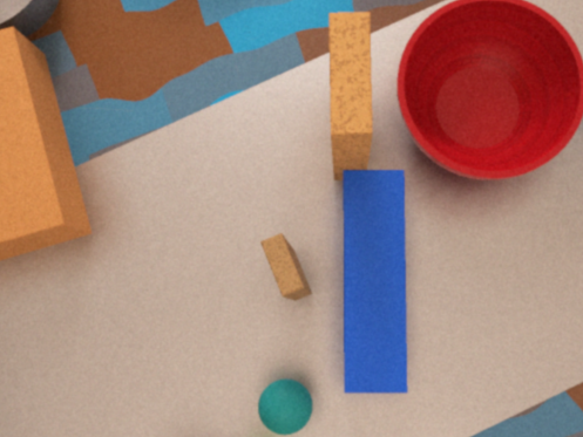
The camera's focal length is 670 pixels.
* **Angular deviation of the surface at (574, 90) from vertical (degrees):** 9
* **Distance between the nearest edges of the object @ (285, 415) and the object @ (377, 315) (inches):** 1.0
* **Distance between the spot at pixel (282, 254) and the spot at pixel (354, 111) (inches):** 3.8
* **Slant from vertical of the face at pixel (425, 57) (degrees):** 32
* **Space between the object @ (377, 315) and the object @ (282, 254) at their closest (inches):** 1.0
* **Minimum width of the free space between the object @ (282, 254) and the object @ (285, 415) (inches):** 2.3
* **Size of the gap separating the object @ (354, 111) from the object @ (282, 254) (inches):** 2.5
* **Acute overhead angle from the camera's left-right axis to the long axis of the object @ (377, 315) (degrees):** 90
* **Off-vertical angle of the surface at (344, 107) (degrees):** 90
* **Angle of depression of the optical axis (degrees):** 80
